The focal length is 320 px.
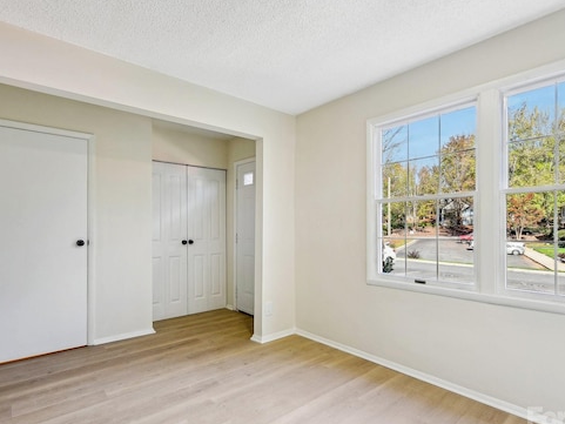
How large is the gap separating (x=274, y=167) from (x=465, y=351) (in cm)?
239

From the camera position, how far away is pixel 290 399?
2.18m

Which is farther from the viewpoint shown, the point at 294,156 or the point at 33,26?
the point at 294,156

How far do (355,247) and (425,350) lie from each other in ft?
3.37

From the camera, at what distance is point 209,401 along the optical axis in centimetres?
213

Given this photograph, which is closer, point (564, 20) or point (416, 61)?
point (564, 20)

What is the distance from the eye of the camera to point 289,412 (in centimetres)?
203

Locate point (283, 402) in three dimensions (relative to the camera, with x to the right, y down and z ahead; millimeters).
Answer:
(5, 1319, 2148)

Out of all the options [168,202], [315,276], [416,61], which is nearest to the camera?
[416,61]

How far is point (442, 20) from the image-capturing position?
205cm

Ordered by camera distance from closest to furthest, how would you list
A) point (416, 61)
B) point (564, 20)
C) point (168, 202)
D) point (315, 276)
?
point (564, 20), point (416, 61), point (315, 276), point (168, 202)

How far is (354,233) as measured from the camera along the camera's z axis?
305 cm

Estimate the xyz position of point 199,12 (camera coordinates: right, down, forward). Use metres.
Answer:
(-0.50, -1.19, 1.94)

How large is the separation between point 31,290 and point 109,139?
64.2 inches

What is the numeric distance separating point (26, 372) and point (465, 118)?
13.2 ft

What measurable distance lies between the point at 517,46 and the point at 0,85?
3977 millimetres

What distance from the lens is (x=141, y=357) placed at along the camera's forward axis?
2.82m

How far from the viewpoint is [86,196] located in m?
3.11

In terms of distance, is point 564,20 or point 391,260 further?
point 391,260

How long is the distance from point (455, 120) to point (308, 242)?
1.77m

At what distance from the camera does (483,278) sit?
88.1 inches

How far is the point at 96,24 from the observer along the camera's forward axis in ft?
6.64

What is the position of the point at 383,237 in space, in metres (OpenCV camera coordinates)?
(0.91, 0.24, 2.90)
